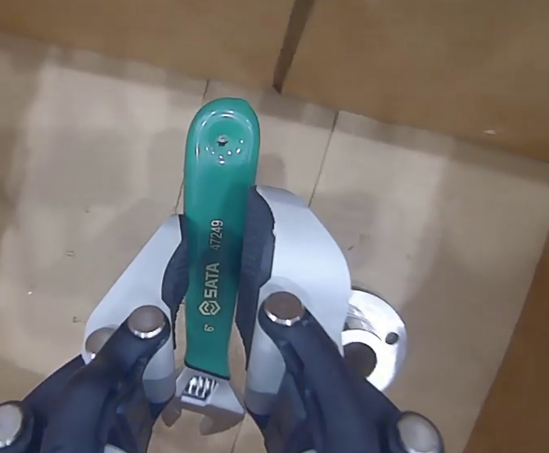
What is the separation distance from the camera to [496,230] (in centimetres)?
20.1

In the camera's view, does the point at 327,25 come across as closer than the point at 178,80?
Yes

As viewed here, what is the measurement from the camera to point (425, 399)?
211mm

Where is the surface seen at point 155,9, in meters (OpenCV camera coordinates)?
(-0.040, -0.073, 0.126)

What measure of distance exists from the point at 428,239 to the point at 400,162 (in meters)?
0.040

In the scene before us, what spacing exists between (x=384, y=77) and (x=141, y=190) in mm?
118

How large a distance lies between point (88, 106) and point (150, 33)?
56mm

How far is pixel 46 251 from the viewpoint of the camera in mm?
187

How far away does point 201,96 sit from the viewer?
18.2 centimetres

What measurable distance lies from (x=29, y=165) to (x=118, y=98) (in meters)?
0.057

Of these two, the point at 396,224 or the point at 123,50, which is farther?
the point at 396,224

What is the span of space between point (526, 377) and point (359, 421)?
0.518ft

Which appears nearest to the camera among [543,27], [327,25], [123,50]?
[543,27]

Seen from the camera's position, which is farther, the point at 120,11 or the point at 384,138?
the point at 384,138

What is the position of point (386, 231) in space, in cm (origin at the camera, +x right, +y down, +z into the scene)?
(5.2, 0.3, 19.6)

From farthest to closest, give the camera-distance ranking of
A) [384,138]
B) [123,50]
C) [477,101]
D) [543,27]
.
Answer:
[384,138] > [123,50] > [477,101] > [543,27]

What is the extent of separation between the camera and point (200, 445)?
203 millimetres

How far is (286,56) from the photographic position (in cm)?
14.0

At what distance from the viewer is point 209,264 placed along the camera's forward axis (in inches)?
4.97

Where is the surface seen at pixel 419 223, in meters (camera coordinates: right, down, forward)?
(0.067, -0.001, 0.197)

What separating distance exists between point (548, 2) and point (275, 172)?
0.121 metres

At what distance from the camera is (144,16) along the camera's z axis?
132 millimetres

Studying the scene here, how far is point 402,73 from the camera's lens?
0.438 ft
